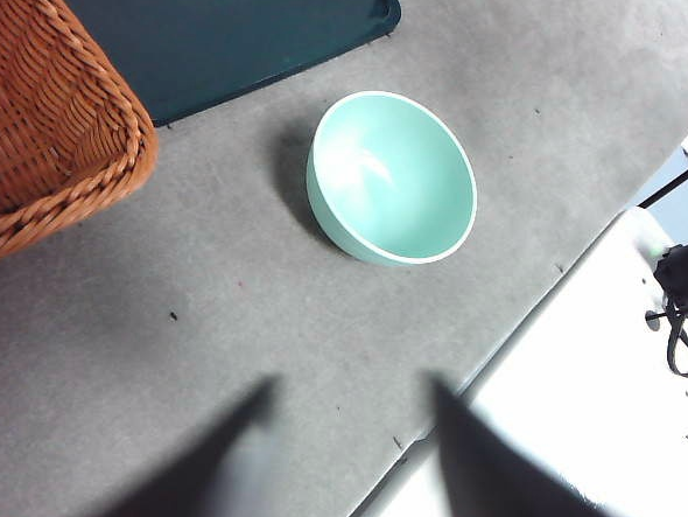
* **the surface at (x=135, y=428) to the surface at (x=441, y=388) straight line:** 7.6 in
* **depth reading for the surface at (x=229, y=28):** 14.9 in
* **depth at the surface at (x=453, y=472):** 3.6 in
* **z offset the surface at (x=135, y=428) from the surface at (x=444, y=483):** 7.2 in
* **the surface at (x=475, y=336)/the surface at (x=182, y=214) farther from lens:** the surface at (x=475, y=336)
* **line length the surface at (x=453, y=472) to the surface at (x=475, y=336):** 12.2 in
* **distance camera to the surface at (x=441, y=388):** 14.3 in
